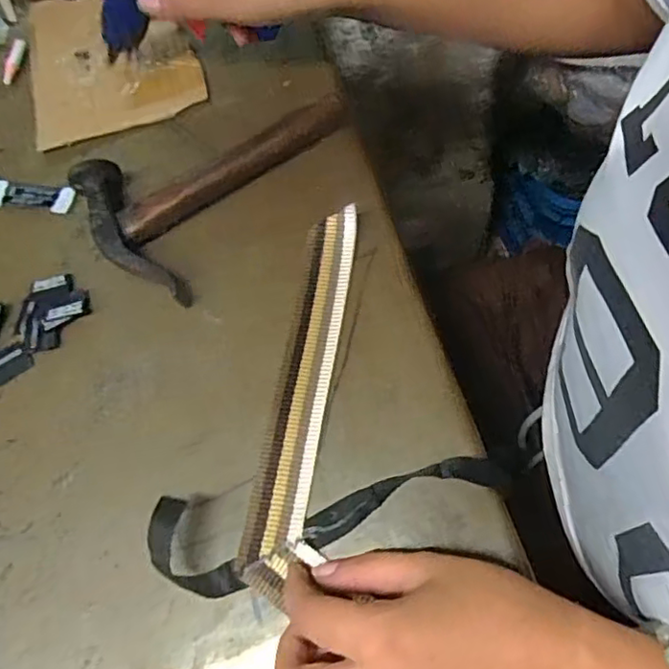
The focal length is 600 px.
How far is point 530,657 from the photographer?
0.24 metres

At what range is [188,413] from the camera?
371mm

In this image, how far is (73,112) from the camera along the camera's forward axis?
46.7cm

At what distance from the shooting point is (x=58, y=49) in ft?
1.66

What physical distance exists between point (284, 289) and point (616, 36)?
0.923ft

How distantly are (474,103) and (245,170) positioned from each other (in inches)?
16.67

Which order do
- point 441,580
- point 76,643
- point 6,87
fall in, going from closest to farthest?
point 441,580, point 76,643, point 6,87

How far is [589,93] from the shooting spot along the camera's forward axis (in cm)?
70.1

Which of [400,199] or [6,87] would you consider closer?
[6,87]

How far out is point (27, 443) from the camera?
1.258ft

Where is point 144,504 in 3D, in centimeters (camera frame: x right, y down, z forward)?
(-9.9, 8.8, 35.7)

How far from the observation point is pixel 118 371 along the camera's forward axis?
0.39m

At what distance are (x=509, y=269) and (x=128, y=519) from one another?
37.9 cm

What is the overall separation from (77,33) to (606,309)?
48.0cm

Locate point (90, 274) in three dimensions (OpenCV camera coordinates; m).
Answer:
(-0.155, -0.044, 0.418)

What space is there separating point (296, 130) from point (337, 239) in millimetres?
86

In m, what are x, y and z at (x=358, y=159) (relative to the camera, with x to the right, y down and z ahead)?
(0.020, -0.128, 0.418)

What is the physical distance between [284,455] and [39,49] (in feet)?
1.33

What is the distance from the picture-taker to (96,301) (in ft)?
1.35

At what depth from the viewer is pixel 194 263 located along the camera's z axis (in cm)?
40.9

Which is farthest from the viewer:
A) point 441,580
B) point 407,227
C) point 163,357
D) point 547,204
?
point 407,227

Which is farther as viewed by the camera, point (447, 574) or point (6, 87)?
point (6, 87)
